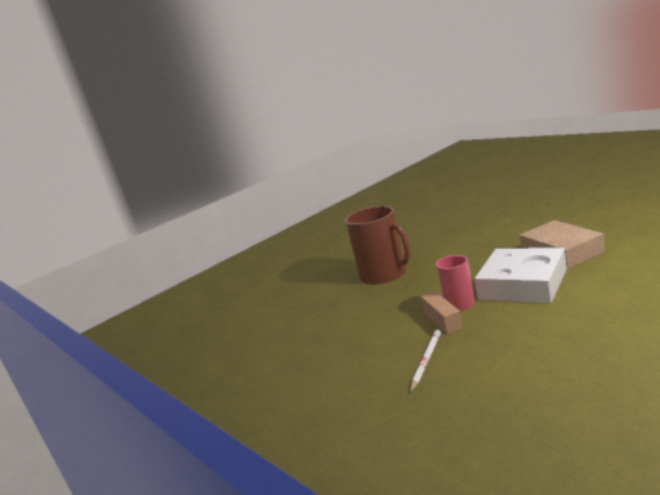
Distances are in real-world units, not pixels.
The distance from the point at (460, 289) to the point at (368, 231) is 20.9 cm.
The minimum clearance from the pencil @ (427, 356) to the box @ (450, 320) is 0.8 cm.
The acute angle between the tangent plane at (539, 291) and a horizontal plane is 90 deg.
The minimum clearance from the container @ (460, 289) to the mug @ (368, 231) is 11.7 cm.
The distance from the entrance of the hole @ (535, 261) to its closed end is 0.9 cm.
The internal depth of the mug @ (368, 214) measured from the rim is 11.4 cm.
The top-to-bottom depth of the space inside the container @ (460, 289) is 6.7 cm.
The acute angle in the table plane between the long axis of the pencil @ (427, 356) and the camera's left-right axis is 65 deg.
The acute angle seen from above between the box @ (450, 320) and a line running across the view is 75 deg.
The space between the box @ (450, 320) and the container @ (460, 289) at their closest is 0.7 cm.
